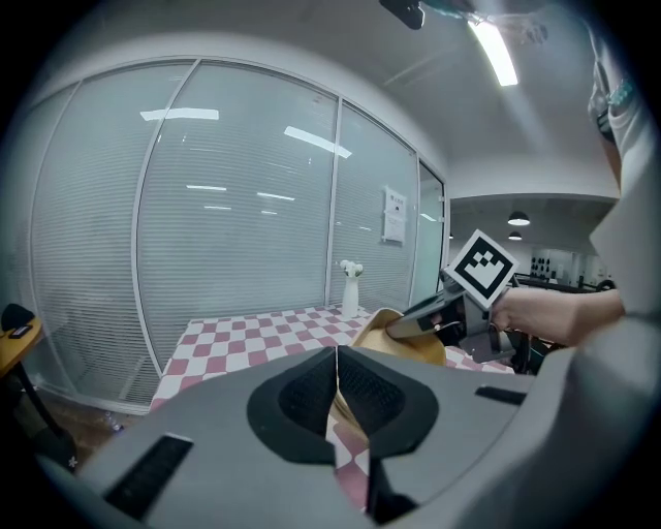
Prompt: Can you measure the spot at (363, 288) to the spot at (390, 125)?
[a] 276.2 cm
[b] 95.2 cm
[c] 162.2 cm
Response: [c]

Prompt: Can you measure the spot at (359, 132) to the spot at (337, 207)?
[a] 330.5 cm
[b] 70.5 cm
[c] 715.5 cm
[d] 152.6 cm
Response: [b]

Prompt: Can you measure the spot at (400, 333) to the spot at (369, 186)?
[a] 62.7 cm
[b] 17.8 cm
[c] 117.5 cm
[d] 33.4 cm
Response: [c]

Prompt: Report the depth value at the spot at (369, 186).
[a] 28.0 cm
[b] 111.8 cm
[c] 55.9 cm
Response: [b]

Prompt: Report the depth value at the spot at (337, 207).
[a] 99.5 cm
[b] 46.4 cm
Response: [a]

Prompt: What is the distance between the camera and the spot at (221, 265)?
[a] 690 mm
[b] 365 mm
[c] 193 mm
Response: [a]

